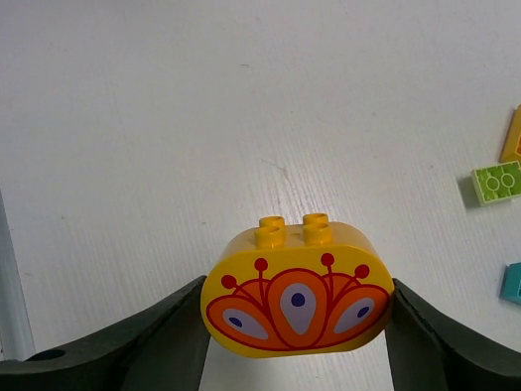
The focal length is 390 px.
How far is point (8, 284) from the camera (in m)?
0.274
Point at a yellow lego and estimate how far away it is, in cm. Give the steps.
Position in the image: (306, 288)
Edge pixels: (201, 292), (390, 277)
Size in pixels = √((390 − 201)² + (292 − 277)²) = 190 px
Real size ≈ 6.0 cm
Distance = focal length × real size / size in pixels = 390 × 6.0 / 190 = 12.3 cm
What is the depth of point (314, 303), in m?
0.124
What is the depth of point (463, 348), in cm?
8.4
